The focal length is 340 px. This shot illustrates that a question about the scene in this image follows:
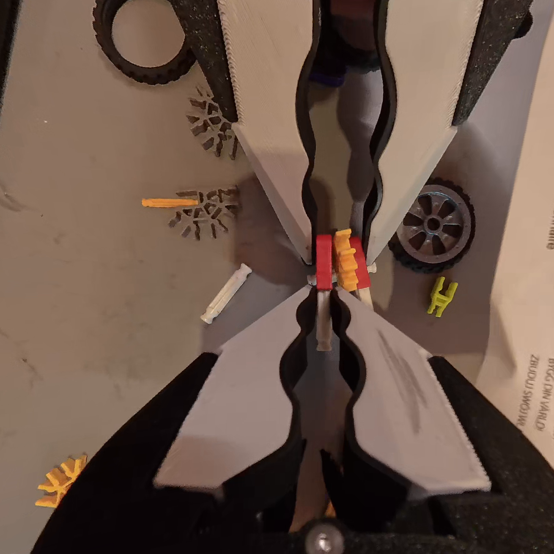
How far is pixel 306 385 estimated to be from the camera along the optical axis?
0.551ft

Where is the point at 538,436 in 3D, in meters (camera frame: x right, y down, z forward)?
(0.051, 0.031, 0.056)

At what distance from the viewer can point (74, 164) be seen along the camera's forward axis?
0.18m

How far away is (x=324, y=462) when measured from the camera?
162 millimetres

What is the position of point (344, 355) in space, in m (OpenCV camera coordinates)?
(0.022, 0.025, 0.104)

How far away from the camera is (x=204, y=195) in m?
0.18

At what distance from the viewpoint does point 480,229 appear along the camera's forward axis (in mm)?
172

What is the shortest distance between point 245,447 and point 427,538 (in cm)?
3.8

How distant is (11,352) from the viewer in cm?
17.6

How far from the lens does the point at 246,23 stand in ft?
0.33

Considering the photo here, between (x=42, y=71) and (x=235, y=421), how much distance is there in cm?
19.3

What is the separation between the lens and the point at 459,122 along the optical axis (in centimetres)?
10.4

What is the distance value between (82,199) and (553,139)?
0.609 ft

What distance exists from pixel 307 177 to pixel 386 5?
0.05m

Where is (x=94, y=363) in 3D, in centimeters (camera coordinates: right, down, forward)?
(-8.5, 4.4, 17.4)

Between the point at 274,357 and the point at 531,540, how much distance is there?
6.7 centimetres

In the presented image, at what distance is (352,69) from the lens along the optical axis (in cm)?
18.3
